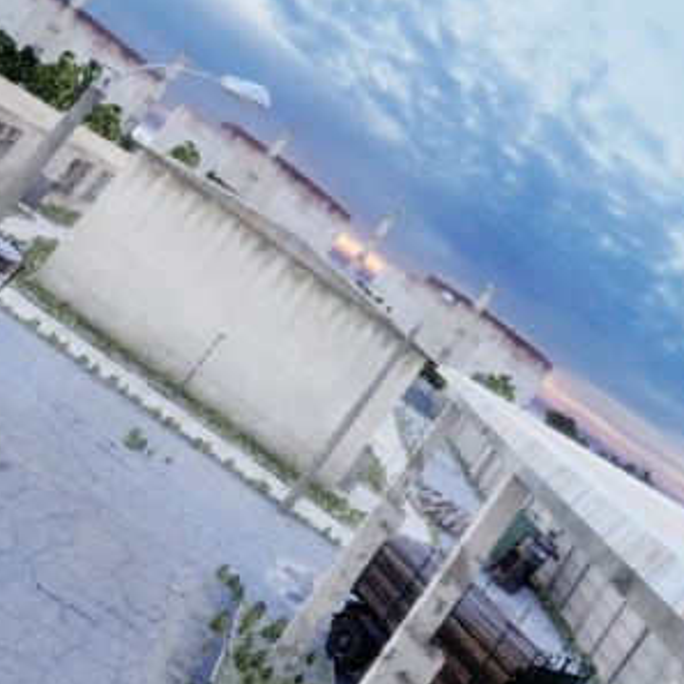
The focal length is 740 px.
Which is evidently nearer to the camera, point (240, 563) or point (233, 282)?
point (240, 563)

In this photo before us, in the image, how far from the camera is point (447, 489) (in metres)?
60.6

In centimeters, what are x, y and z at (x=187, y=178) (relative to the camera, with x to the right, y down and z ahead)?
(-684, -760, 3420)

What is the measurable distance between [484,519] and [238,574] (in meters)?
11.9

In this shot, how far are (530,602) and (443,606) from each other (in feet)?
117

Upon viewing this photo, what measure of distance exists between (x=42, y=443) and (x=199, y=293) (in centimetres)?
1359

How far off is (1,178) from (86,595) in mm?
37671

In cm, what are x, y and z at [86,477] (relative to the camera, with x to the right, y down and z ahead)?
(-676, 353, 2190)

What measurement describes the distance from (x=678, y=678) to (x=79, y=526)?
54.2 ft

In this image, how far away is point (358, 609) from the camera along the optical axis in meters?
22.0

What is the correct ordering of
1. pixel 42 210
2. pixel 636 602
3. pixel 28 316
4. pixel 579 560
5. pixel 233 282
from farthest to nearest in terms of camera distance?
pixel 42 210 > pixel 579 560 > pixel 233 282 > pixel 28 316 > pixel 636 602

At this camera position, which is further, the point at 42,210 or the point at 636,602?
the point at 42,210

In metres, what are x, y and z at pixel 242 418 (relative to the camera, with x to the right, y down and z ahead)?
(-4.22, 3.23, 34.96)

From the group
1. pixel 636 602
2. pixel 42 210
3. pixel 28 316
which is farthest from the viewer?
pixel 42 210

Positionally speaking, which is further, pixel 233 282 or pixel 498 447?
pixel 233 282

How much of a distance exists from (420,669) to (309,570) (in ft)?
50.5

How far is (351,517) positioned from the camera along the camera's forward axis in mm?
34478

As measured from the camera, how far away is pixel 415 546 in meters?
21.9

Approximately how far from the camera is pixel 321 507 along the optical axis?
33.4 m

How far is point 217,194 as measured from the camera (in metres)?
34.2

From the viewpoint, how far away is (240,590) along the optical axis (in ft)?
69.6

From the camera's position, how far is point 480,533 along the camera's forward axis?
11.2 meters

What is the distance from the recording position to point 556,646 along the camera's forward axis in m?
38.6
